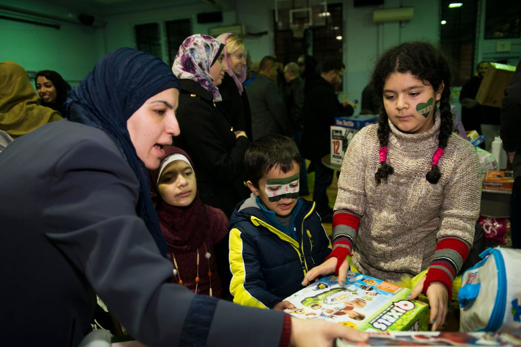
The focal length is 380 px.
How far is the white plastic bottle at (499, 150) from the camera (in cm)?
317.0
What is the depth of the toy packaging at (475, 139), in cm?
302.5
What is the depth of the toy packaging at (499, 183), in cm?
259.2
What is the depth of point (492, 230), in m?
2.680
